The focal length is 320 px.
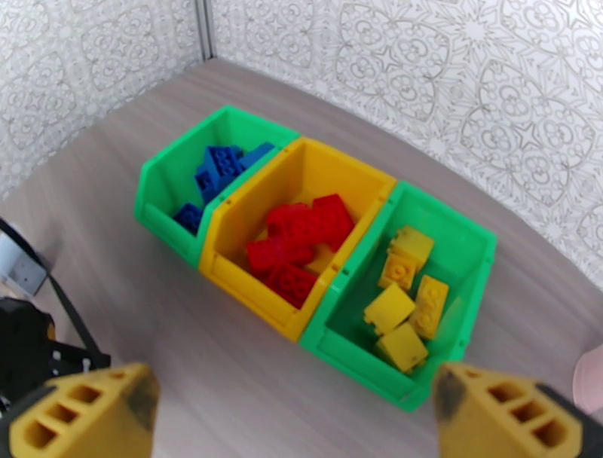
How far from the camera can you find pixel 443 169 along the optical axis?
438 millimetres

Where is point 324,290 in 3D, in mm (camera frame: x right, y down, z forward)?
(19, 45, 244)

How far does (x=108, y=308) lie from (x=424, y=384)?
33.2 cm

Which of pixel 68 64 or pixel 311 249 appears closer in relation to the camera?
pixel 311 249

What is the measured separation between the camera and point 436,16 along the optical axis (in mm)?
318

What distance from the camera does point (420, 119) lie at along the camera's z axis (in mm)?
458

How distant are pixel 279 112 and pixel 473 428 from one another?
52.0cm

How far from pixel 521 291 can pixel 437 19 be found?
0.38 metres

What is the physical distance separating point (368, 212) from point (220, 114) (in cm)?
22.7

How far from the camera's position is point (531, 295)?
316 millimetres

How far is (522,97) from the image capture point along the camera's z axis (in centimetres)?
30.6

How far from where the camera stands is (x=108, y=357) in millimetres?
199

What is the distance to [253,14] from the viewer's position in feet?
1.75

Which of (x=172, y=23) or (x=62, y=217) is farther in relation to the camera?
(x=172, y=23)

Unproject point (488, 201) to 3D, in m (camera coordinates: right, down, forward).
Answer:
(0.282, -0.046, 0.405)

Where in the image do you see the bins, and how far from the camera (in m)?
(226, 263), 0.287 m

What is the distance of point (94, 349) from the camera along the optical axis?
0.19 m

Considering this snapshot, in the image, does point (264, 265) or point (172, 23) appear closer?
point (264, 265)
